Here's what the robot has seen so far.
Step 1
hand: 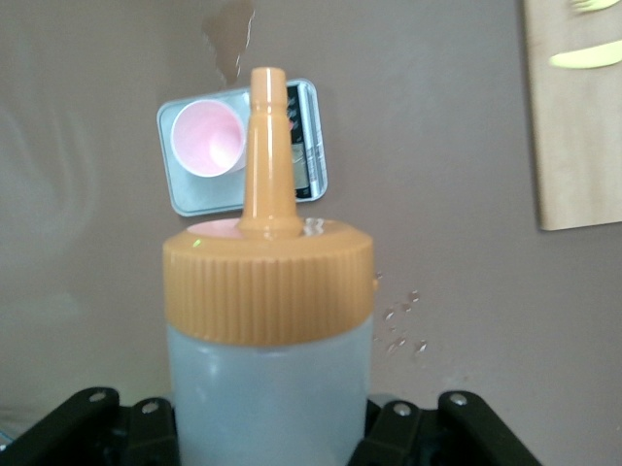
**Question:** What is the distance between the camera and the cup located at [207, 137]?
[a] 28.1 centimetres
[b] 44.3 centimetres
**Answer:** [b] 44.3 centimetres

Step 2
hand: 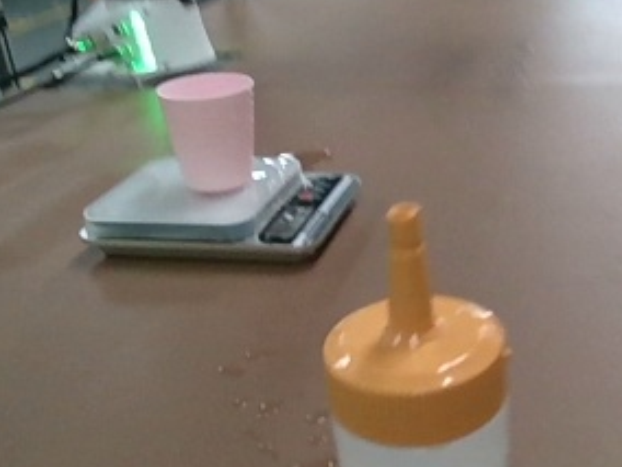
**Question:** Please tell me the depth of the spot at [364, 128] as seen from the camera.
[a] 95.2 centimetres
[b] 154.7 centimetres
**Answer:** [a] 95.2 centimetres

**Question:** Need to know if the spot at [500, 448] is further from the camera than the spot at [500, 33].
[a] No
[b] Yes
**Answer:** [a] No

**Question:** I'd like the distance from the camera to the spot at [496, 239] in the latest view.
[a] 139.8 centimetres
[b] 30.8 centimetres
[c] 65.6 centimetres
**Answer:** [c] 65.6 centimetres

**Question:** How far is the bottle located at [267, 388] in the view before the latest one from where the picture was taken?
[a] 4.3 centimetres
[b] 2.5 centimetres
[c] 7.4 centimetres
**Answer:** [c] 7.4 centimetres

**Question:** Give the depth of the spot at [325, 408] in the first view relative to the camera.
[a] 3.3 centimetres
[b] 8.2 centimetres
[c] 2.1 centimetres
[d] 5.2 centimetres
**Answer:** [b] 8.2 centimetres

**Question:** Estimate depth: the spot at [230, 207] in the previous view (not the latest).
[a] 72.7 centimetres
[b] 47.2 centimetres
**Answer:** [b] 47.2 centimetres

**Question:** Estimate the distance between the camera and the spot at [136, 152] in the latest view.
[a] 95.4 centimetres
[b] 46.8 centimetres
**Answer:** [a] 95.4 centimetres

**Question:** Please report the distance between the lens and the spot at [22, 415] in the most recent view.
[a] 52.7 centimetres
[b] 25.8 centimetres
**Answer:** [a] 52.7 centimetres

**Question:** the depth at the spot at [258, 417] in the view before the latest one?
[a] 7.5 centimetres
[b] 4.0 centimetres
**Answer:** [a] 7.5 centimetres

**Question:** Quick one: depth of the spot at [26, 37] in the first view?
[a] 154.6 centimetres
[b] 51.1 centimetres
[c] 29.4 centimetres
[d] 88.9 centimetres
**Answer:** [b] 51.1 centimetres

